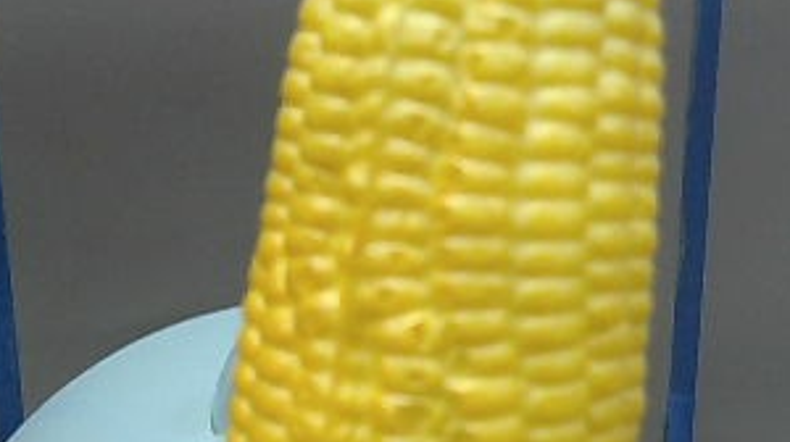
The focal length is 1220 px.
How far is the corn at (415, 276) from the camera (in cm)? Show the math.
Actual size ~ 4.1 cm
Edge pixels: (256, 256), (648, 306)
Size in the image = sqrt((648 - 256)**2 + (306 - 256)**2) = 395 px
Distance from the camera = focal length * actual size / size in the image = 1220 * 4.1 / 395 = 12.7 cm
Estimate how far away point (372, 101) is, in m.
0.118
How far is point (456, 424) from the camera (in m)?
0.123
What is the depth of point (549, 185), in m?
0.118
